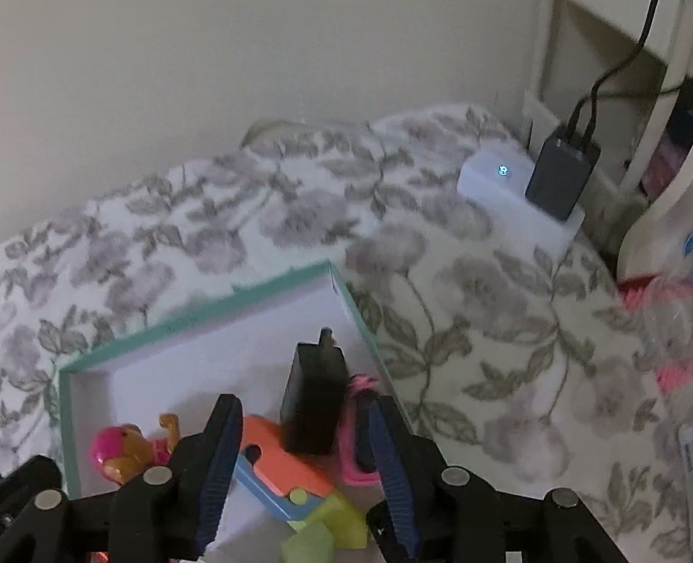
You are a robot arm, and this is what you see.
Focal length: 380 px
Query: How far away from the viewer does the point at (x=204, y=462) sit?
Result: 0.080 m, roughly.
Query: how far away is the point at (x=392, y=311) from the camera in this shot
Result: I'd estimate 0.277 m.
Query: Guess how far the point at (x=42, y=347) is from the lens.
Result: It's about 0.274 m away.
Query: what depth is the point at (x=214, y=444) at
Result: 0.087 m or so.
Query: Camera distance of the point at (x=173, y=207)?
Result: The camera is 0.353 m from the point at (x=173, y=207).
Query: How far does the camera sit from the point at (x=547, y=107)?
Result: Roughly 0.455 m from the viewpoint.
